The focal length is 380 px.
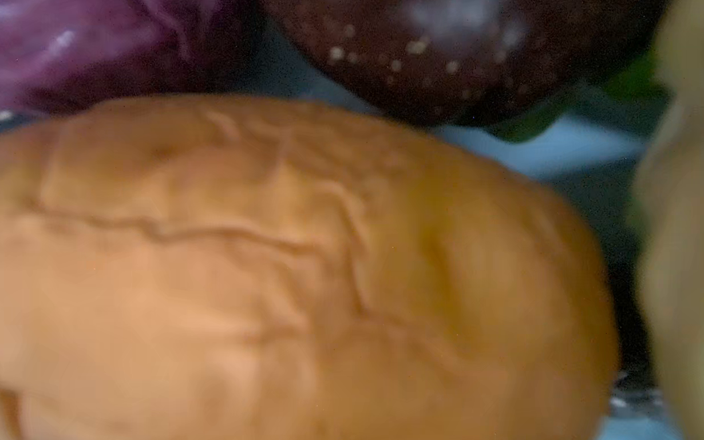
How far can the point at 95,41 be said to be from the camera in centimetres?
5.5

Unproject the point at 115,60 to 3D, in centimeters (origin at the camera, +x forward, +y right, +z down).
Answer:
(5.9, -3.5, -2.2)

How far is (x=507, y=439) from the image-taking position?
46 mm

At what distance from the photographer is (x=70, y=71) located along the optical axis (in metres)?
0.058

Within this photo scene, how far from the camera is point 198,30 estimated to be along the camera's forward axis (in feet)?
0.199

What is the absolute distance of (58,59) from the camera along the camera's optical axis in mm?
56

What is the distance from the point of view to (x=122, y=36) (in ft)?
0.184

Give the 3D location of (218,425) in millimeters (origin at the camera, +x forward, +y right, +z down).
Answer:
(42, -14, 20)

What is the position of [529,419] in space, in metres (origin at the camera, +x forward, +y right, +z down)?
(0.047, 0.022, 0.023)

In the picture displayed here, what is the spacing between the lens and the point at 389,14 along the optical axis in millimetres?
53

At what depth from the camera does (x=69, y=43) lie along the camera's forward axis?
5.4 centimetres

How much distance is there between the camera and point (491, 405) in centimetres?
4.5
